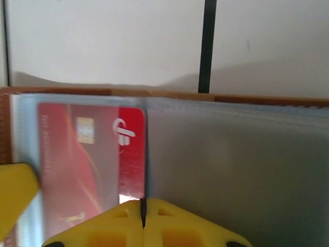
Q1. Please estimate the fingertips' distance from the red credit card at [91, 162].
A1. 31 mm.

